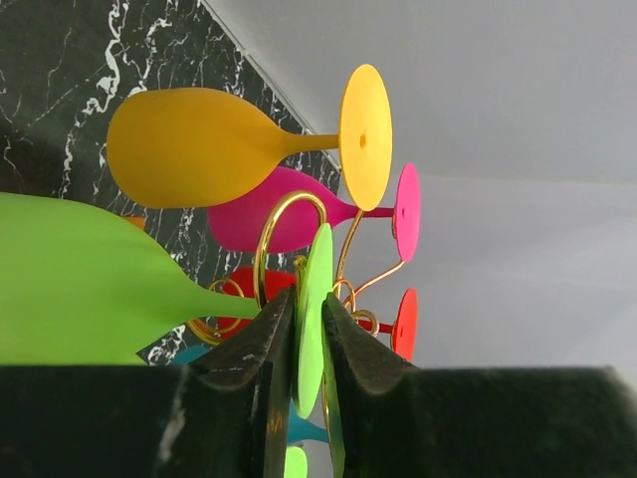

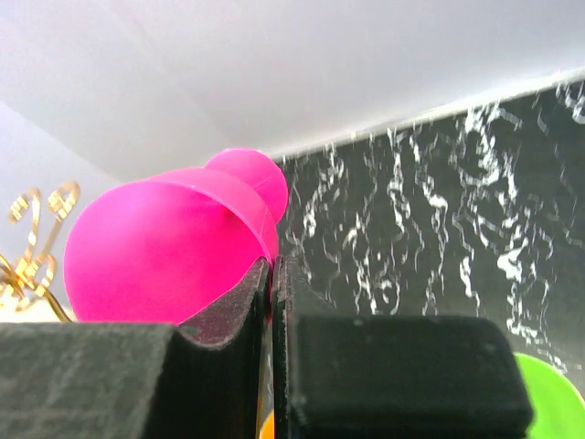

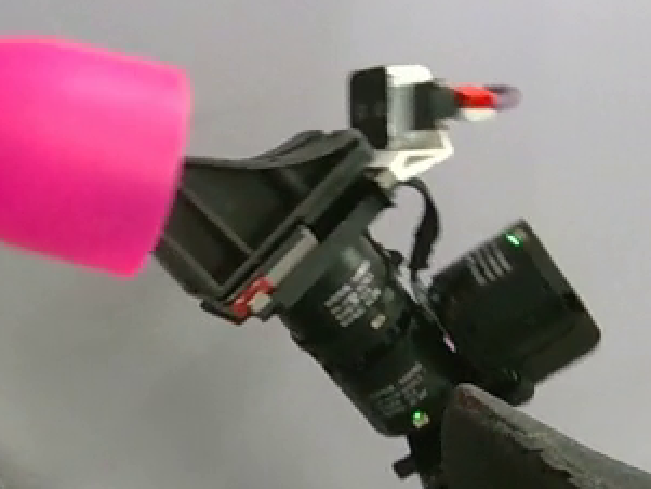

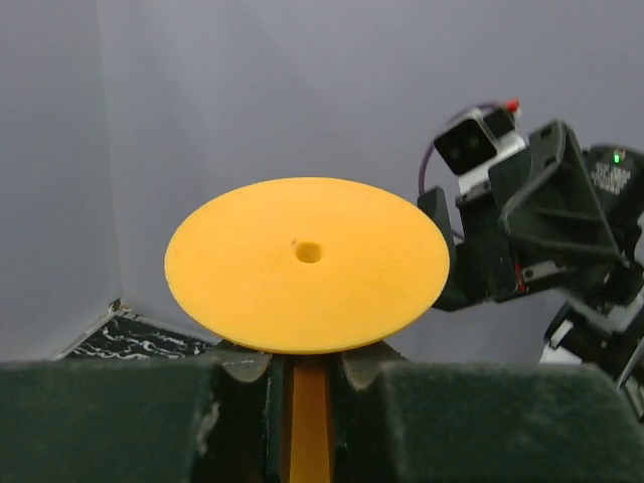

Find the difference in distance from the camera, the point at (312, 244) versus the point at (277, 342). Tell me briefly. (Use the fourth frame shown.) 1.0 in more distance.
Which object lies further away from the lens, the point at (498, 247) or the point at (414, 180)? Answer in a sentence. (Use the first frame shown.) My answer is the point at (498, 247).
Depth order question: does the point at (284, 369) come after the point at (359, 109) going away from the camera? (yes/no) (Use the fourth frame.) No
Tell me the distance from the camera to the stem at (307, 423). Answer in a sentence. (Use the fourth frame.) The stem at (307, 423) sits about 3.6 in away.
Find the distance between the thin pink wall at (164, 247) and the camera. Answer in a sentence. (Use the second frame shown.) I'd estimate 6.9 in.
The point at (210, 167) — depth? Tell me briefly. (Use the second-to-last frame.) Estimated at 14.4 in.
